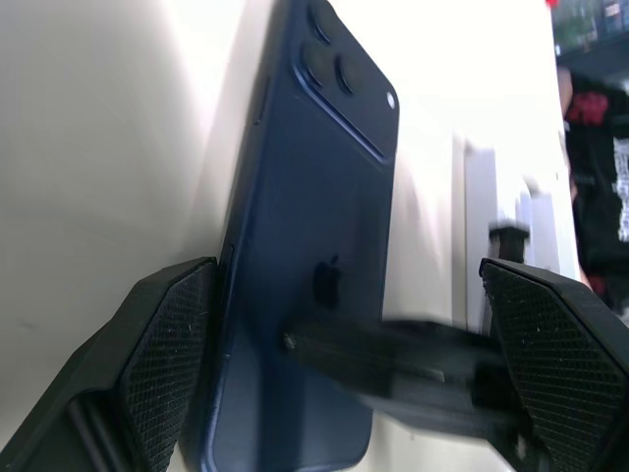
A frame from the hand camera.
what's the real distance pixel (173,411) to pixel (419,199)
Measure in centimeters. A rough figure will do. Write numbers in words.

seventeen centimetres

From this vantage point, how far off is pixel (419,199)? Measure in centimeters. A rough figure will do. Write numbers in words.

twenty-one centimetres

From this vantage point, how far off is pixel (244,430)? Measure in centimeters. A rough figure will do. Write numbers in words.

ten centimetres

